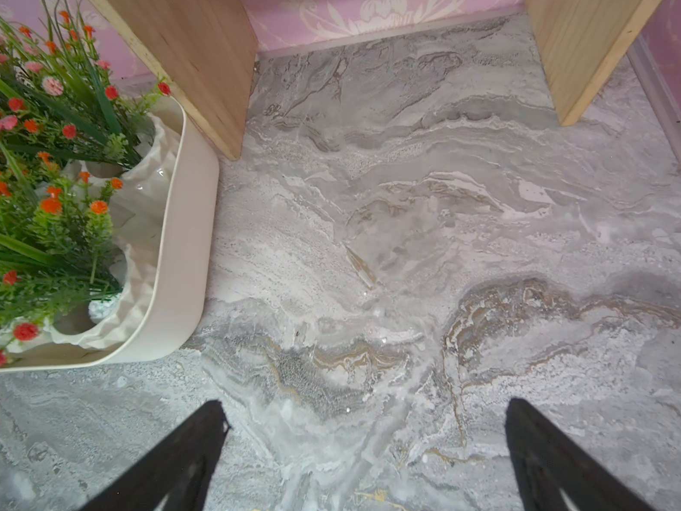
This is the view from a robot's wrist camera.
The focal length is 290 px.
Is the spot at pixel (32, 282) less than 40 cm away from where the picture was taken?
yes
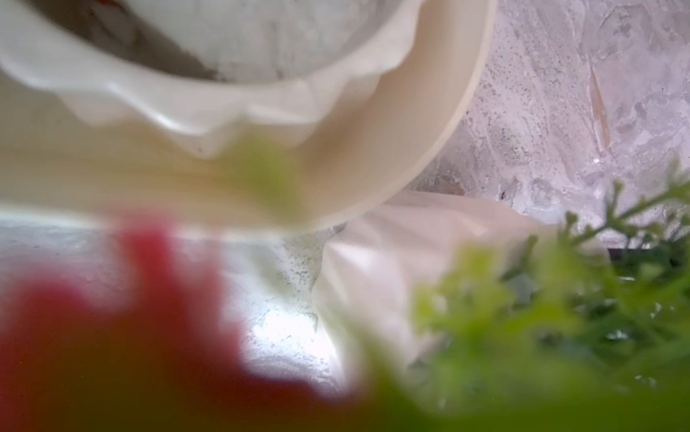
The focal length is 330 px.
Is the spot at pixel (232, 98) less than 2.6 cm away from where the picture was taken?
no
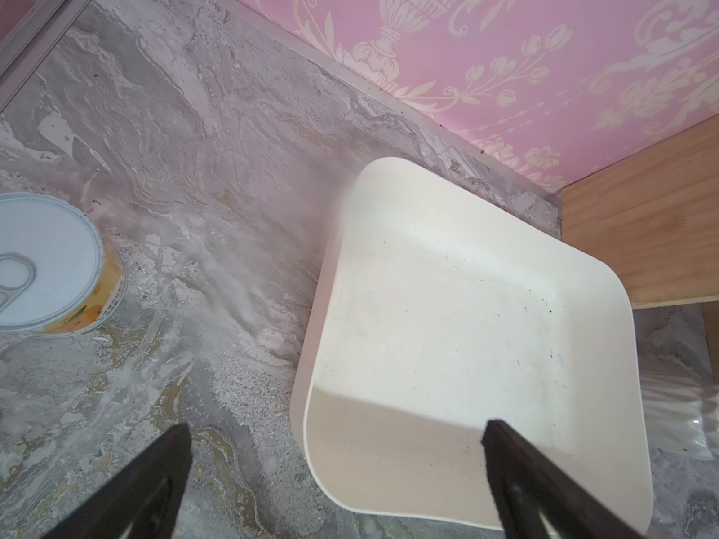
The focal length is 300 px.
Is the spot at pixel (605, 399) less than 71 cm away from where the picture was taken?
yes
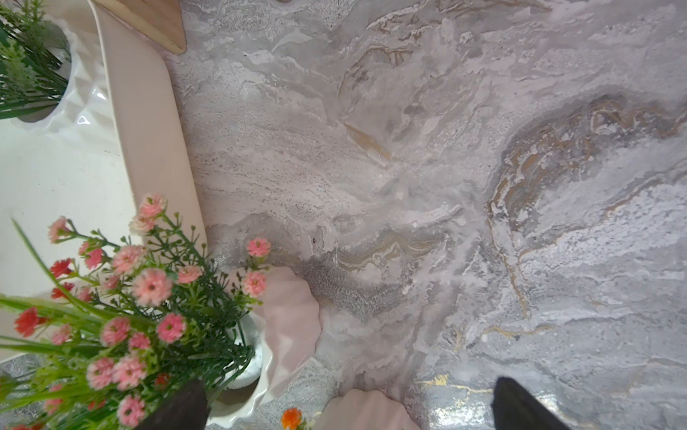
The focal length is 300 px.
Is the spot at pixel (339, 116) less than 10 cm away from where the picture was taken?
no
